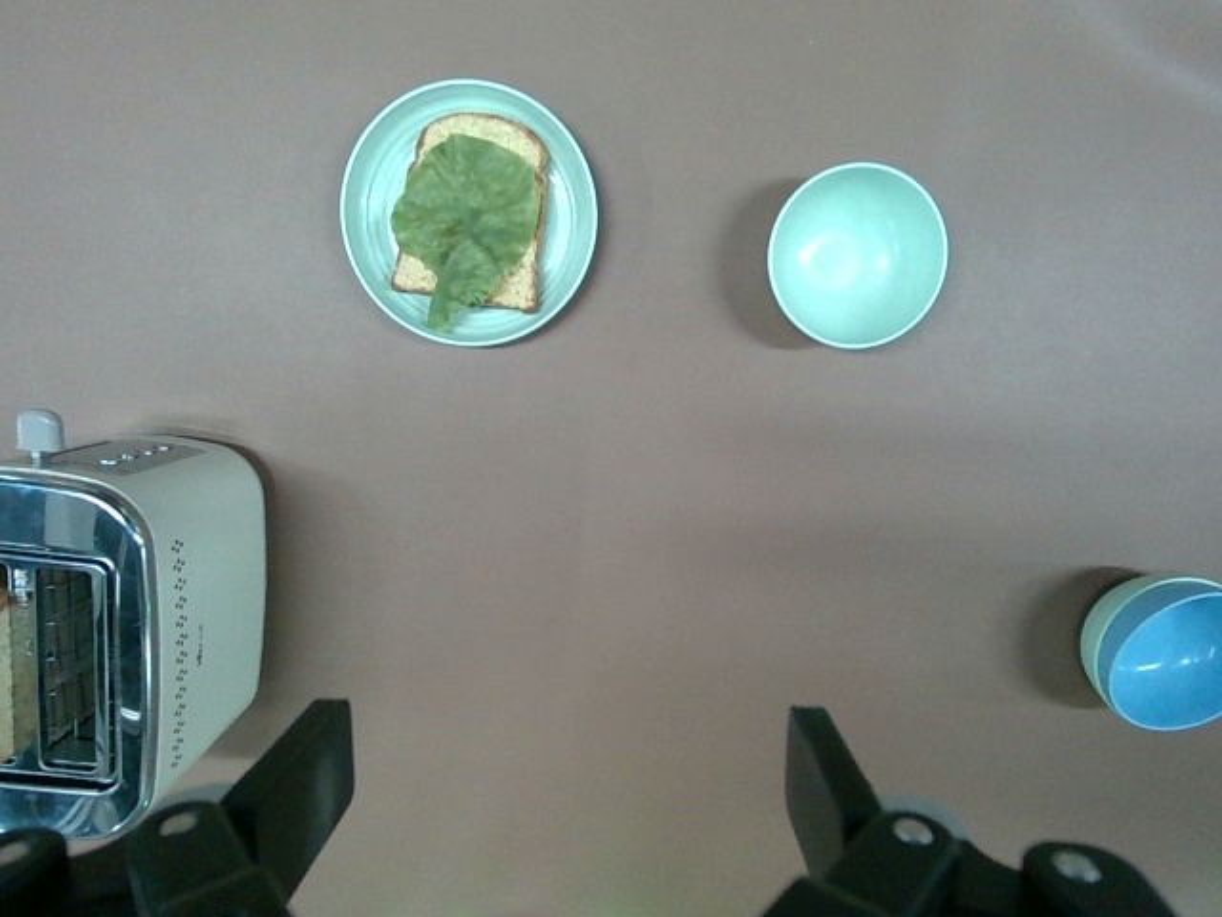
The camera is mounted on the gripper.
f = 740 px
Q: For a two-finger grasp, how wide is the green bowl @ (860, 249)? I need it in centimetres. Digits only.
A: 13.4
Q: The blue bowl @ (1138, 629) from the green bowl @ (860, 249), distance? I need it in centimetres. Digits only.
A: 37.1
